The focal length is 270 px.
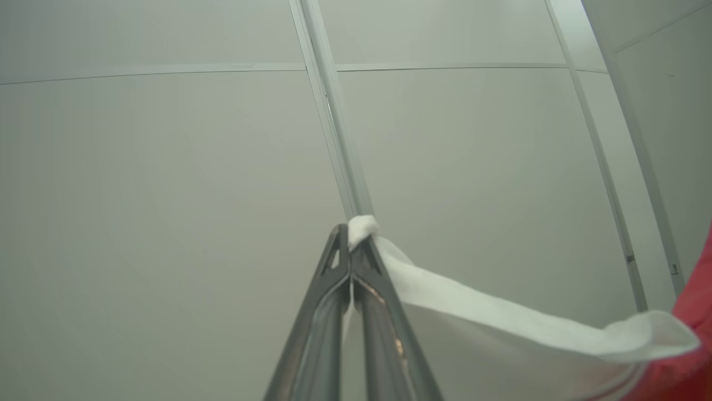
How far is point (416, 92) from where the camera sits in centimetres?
65.9

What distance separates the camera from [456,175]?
662mm

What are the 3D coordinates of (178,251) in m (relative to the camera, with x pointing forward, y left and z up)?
(0.456, 0.300, -0.065)

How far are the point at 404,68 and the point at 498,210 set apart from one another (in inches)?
16.68

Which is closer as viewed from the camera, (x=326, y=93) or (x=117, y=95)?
(x=117, y=95)

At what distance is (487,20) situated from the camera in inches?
30.38

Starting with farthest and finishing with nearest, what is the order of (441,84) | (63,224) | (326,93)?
(441,84) > (326,93) > (63,224)

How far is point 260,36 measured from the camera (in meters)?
0.558

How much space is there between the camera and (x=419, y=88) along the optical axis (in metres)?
0.662

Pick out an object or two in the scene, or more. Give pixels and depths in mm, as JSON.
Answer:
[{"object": "metal strip", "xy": [335, 140], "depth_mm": 603}]

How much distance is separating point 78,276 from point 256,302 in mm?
270

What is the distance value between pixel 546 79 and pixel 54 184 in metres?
1.194

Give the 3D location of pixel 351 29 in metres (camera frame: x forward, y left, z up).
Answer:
(0.621, 0.009, 0.425)

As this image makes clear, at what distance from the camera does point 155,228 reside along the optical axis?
17.54 inches

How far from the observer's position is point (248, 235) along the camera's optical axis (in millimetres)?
507

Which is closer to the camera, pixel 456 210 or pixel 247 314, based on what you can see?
pixel 247 314

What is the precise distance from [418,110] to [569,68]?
0.629 m

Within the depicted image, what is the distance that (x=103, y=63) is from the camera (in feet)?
1.452
